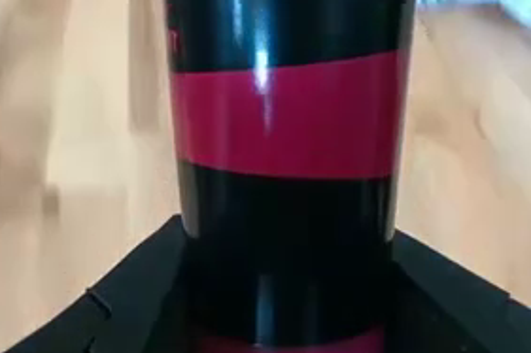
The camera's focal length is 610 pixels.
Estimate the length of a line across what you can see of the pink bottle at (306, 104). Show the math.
True span ≈ 3.0 cm
Edges: (172, 104), (403, 104)
Span in pixels = 403 - 172 = 231 px
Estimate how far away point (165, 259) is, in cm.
8.7
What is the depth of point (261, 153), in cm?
7.5
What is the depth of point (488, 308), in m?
0.071
